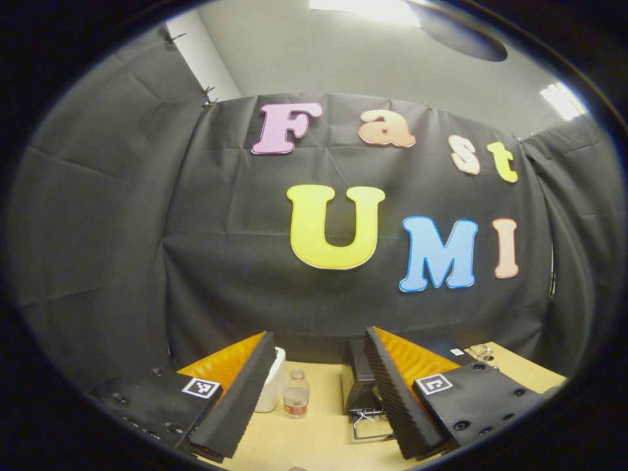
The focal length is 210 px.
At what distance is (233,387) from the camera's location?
68 mm

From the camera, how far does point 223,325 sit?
697 mm

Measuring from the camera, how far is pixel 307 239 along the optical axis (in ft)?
2.400

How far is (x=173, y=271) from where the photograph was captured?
0.684 meters

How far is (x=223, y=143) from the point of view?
2.622 feet

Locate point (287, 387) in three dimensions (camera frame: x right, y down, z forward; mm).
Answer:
(-61, 398, 358)

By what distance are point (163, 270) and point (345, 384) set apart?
0.774 metres

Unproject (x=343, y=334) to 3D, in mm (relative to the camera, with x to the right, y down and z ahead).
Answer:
(111, 416, 690)

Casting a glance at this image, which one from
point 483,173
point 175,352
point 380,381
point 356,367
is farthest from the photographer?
point 483,173

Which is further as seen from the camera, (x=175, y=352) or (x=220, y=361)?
(x=175, y=352)

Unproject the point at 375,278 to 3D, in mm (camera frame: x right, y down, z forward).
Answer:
(222, 174, 714)

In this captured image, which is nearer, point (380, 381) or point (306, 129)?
point (380, 381)

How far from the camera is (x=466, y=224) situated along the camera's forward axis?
718 mm

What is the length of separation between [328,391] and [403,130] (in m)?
1.204

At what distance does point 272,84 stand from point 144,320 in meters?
2.644

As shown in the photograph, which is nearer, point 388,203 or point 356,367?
point 356,367

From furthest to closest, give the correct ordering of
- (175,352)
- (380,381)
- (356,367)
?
(175,352) → (356,367) → (380,381)

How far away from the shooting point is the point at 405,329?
68.2 cm

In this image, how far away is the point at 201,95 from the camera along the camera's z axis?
0.796 metres

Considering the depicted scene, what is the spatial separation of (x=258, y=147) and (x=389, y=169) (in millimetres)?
555

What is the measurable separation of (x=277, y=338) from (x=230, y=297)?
24.7cm

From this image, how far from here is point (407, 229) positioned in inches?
28.74

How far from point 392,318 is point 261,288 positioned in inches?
19.86
